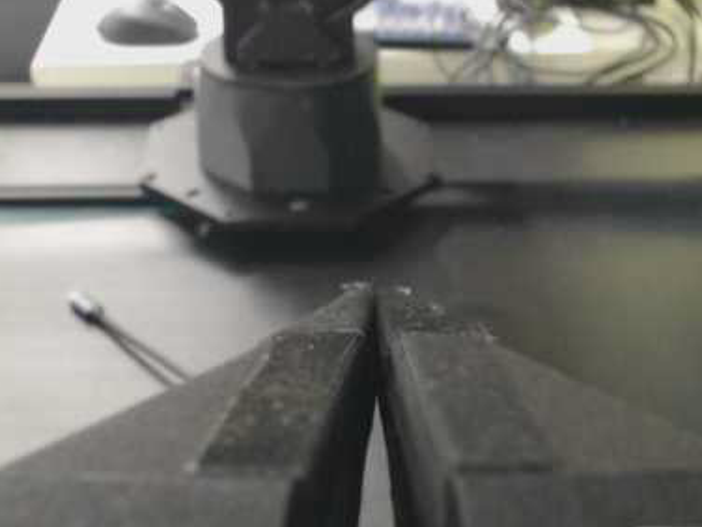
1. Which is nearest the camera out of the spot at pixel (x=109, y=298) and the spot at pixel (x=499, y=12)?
The spot at pixel (x=109, y=298) is nearer the lens.
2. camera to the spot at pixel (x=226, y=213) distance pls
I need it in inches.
Estimated at 27.4 in.
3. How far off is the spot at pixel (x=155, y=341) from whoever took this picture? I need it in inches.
The depth is 25.9 in.
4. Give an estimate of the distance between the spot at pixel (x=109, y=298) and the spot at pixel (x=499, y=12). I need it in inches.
My estimate is 22.9 in.
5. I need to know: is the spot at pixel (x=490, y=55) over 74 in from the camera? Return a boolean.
False
